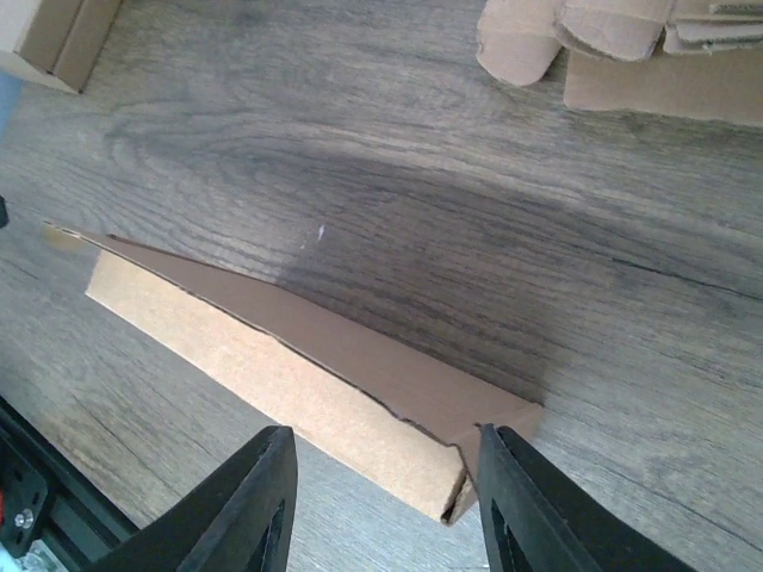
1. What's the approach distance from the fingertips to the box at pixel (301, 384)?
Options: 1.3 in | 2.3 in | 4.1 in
2.3 in
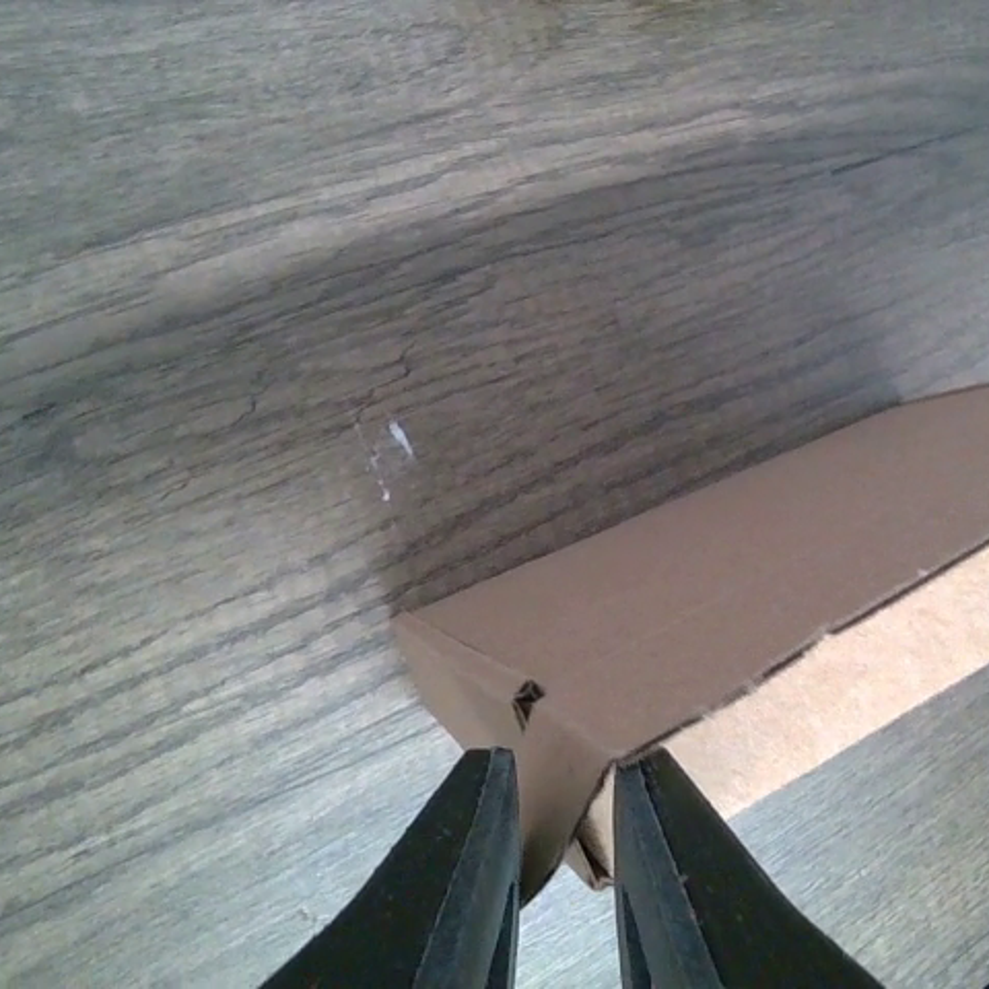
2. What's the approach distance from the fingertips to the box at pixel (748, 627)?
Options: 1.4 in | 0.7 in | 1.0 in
1.4 in
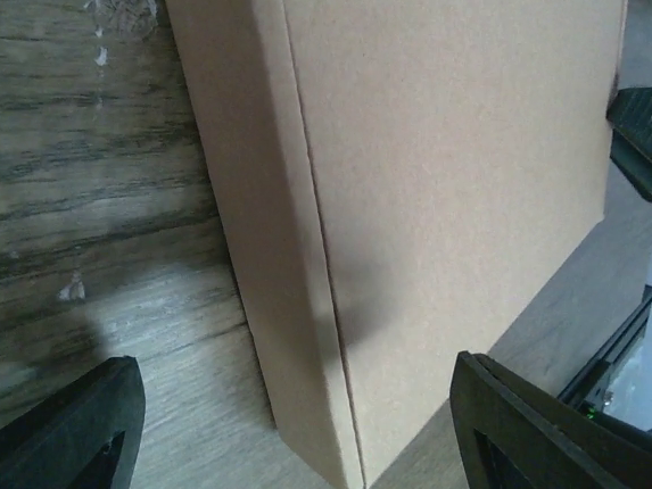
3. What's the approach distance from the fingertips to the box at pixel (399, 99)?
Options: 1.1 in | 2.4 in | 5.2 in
1.1 in
